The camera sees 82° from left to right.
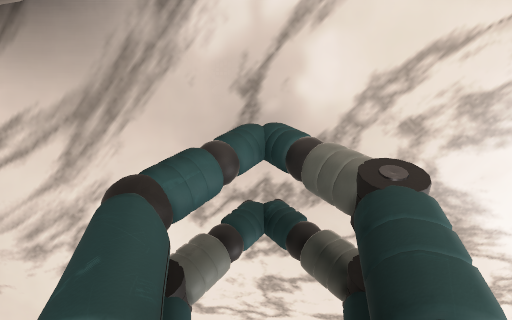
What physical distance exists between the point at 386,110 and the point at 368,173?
111 mm

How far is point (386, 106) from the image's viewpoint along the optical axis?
171 mm

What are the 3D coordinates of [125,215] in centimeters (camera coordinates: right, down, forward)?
(-2.9, 1.2, 6.4)

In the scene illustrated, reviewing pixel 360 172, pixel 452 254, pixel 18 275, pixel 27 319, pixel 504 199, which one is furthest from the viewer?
pixel 27 319

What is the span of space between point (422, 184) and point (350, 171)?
0.69 inches

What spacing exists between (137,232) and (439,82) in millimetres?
174

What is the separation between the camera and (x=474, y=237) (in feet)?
0.72

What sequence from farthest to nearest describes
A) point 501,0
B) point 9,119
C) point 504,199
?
point 504,199, point 9,119, point 501,0

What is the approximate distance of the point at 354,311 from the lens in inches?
3.37

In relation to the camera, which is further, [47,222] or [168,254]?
[47,222]

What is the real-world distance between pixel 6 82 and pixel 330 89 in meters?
0.18

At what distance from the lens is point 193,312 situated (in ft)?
0.85

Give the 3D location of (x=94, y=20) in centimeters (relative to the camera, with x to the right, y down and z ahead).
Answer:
(-8.2, -7.1, 14.9)

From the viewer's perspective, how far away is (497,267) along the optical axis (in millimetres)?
235

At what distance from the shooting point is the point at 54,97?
0.17 m

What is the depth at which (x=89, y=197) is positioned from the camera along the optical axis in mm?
201

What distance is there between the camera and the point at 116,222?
0.204 feet

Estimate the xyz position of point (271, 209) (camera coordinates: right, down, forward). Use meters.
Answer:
(0.007, 0.021, 0.127)

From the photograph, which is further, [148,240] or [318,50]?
[318,50]

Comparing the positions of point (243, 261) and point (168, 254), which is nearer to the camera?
point (168, 254)

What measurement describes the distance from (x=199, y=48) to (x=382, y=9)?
9.5 cm

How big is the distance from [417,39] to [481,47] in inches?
1.38

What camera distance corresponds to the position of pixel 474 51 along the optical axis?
0.513ft
